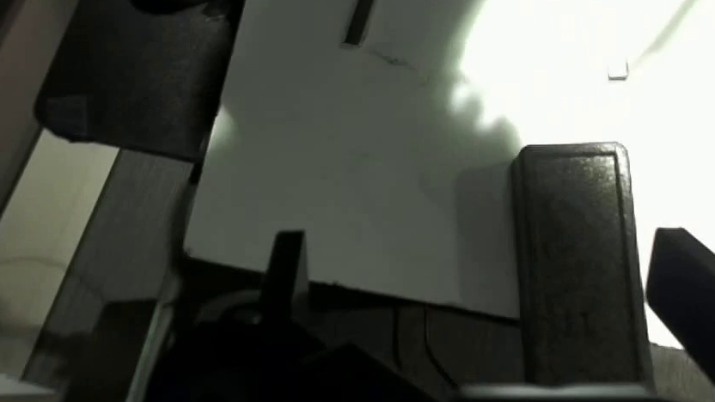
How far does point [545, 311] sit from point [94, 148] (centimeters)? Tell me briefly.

Measured point to point, point [94, 148] and point [545, 311] are 141.3 centimeters apart.

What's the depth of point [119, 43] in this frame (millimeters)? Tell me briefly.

The distance between the lens and point [119, 43] is 453 millimeters.

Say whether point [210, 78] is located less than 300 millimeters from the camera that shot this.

No.

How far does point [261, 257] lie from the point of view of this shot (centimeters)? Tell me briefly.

Point [261, 257] lies at roughly 34.5 centimeters from the camera.

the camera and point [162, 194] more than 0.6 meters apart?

Yes.

